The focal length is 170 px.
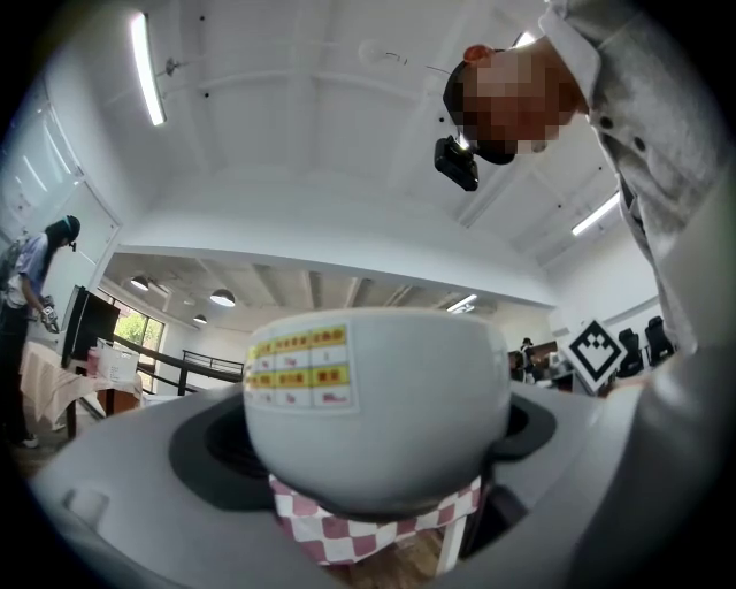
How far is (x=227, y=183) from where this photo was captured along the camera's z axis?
1.926 m

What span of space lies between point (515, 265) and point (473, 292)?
1584 mm

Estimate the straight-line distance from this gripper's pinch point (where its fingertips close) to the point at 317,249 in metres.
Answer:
1.906

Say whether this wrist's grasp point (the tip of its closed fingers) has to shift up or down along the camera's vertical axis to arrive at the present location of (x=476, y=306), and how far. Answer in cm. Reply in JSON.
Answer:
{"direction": "down", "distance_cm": 33.6}

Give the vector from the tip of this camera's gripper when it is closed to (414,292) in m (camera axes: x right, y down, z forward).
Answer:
(1.348, -0.094, 5.150)

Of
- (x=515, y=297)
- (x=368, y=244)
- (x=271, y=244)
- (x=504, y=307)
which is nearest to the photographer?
(x=271, y=244)

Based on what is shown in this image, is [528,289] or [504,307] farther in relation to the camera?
[504,307]

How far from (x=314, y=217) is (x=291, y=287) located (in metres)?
4.231

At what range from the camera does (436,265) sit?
7.211ft

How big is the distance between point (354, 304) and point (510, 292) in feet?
16.864

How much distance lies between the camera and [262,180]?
6.831ft

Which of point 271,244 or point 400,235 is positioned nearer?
point 271,244

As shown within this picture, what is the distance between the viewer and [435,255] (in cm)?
226.7

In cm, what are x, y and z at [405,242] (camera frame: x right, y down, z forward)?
(45.9, -68.9, 221.9)

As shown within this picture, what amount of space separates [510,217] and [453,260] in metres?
1.770

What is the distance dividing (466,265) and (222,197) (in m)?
3.679

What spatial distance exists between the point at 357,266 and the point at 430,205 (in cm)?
193.7

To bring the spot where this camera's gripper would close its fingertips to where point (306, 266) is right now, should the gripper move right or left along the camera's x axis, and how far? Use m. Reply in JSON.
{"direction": "left", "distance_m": 0.712}

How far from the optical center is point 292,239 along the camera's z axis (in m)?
1.810

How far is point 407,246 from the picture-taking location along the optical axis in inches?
86.51

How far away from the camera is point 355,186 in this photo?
7.908ft

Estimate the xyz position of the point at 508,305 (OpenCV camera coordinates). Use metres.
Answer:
(4.151, 0.341, 4.410)

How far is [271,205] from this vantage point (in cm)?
194.7

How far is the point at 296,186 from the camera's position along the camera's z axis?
7.134ft

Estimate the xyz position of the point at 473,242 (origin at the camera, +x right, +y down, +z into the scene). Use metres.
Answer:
(1.766, -0.897, 2.675)

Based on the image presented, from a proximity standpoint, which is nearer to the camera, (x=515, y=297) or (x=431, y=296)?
(x=515, y=297)

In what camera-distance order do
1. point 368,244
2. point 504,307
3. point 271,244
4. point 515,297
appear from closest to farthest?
point 271,244 → point 368,244 → point 515,297 → point 504,307
